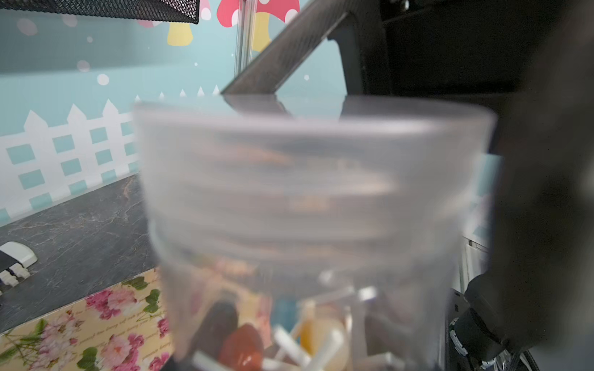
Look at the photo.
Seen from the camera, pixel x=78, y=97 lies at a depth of 46.3 cm.
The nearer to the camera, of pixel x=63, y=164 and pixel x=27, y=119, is pixel x=27, y=119.
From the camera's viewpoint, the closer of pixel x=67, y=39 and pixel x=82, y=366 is pixel x=82, y=366.
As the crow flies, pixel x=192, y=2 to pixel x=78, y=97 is 28.2 cm.
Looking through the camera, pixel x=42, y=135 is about 44.3 cm away.
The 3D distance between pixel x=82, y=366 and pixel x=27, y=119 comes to 39.1 cm.
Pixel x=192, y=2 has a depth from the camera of 40.8 cm.
